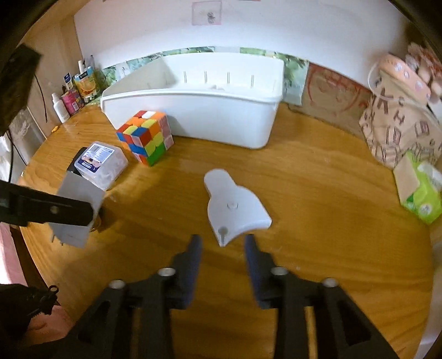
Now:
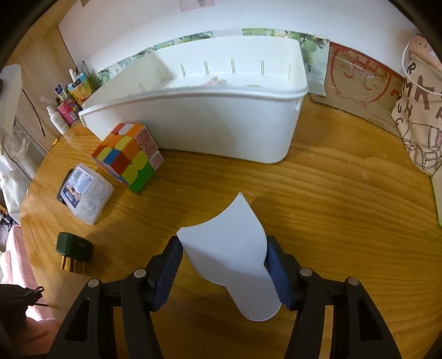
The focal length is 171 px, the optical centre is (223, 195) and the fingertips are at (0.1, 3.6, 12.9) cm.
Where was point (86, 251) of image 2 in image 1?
[100, 210]
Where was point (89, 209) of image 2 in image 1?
[104, 177]
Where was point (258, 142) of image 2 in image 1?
[246, 132]
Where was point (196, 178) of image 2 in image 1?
[198, 157]
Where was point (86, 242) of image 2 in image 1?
[101, 203]
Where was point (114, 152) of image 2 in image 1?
[141, 129]
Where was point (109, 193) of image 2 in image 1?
[124, 165]
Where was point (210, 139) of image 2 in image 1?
[209, 129]
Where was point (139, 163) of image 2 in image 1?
[157, 141]
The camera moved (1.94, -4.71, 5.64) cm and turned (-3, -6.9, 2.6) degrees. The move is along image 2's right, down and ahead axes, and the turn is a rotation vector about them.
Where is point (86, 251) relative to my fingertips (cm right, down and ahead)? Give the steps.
Match in image 1: (100, 210)
Lens distortion: too large to triangulate
Estimated depth ≈ 13.7 cm
Right of the camera ≈ -15.4 cm
Down from the camera ≈ 6.3 cm
Offset = (right, down, depth) - fingertips = (-15.4, 6.3, 13.7) - (0.1, 3.6, 12.9) = (-15.5, 2.7, 0.8) cm
Would closing now pinch that exact spot? no
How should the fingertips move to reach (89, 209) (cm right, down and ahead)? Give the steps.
Match in image 1: (104, 177)
Lens distortion: too large to triangulate
Estimated depth ≈ 15.4 cm
Right of the camera ≈ -15.9 cm
Down from the camera ≈ 1.7 cm
Offset = (right, down, depth) - fingertips = (-15.9, 1.7, 15.4) - (0.1, 3.6, 12.9) = (-16.0, -1.9, 2.5) cm
Would closing now pinch that exact spot? no
